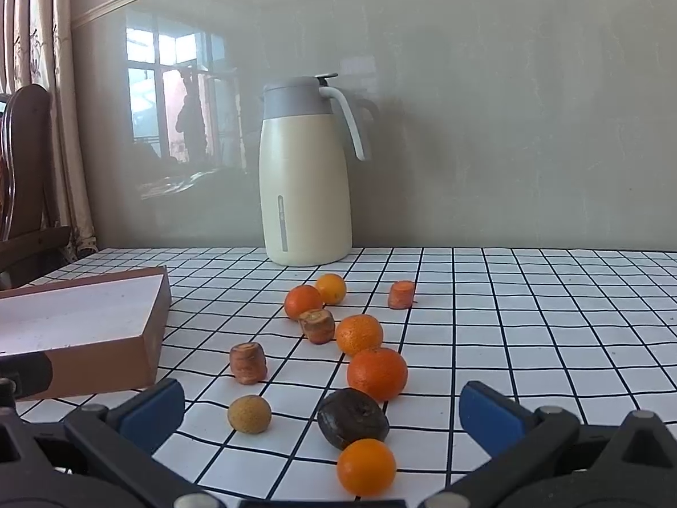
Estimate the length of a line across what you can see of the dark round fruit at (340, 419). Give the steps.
True span: about 3.9 cm
Edges: (318, 425), (381, 410)
Span in the image = sqrt((381 - 318)^2 + (425 - 410)^2) = 65 px
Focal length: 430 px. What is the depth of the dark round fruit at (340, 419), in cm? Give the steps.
Distance = focal length * true span / span in the image = 430 * 3.9 / 65 = 25.8 cm
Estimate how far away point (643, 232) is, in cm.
57.5
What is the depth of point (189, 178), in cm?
78.0
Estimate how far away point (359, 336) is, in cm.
34.7
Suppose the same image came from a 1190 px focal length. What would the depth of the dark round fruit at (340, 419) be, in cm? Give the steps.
Distance = focal length * true span / span in the image = 1190 * 3.9 / 65 = 71.4 cm
